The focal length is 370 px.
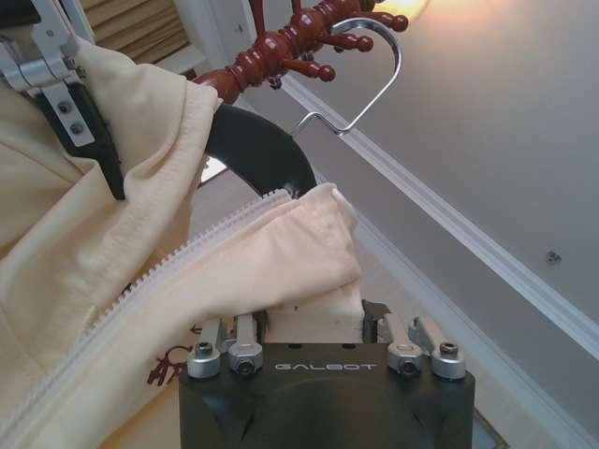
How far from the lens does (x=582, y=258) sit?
2.040 meters

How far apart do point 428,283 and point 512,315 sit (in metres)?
0.937

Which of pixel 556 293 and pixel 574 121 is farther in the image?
pixel 556 293

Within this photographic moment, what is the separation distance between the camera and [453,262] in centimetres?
299.5

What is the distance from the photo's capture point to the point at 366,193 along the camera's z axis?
360.4 centimetres

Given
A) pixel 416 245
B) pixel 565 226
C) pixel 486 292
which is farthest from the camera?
pixel 416 245

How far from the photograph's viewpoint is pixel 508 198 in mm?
2253

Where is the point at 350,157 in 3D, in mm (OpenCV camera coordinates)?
(525, -648, 3457)

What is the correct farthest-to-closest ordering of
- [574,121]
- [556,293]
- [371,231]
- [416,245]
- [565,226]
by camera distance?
[371,231] > [416,245] > [556,293] > [565,226] > [574,121]

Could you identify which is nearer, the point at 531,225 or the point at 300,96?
the point at 531,225

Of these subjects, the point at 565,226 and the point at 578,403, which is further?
the point at 578,403

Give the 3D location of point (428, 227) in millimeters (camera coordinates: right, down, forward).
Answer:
(1099, 12, 3017)

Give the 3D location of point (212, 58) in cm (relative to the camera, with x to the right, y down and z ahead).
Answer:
(-100.8, -207.3, 450.2)

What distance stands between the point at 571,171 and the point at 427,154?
3.258 ft

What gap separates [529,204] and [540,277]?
608 millimetres

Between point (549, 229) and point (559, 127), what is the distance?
0.674 meters

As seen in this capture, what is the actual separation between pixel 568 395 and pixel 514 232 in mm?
1411

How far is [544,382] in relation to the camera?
2888mm

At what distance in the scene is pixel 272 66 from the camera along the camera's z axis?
28.70 inches

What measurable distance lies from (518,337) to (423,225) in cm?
112.1

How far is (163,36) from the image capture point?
175.58 inches

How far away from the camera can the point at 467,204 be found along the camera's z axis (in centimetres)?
261.7

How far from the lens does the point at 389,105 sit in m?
2.685
